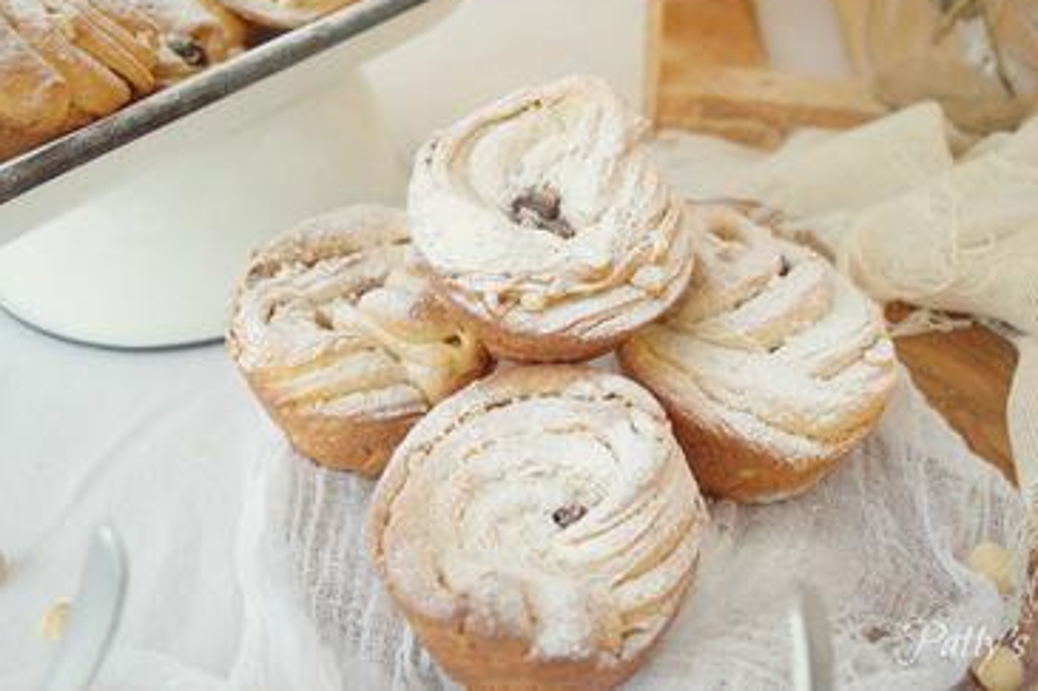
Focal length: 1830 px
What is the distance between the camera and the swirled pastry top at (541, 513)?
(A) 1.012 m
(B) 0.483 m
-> (B) 0.483 m
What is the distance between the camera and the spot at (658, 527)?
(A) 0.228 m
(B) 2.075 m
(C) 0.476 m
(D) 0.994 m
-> (C) 0.476 m
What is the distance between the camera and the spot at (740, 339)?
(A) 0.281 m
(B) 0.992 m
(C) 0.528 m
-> (C) 0.528 m
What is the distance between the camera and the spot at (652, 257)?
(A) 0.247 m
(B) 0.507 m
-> (B) 0.507 m
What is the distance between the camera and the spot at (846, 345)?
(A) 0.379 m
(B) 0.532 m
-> (B) 0.532 m
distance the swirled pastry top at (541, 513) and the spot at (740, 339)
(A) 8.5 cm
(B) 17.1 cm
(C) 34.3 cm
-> (A) 8.5 cm
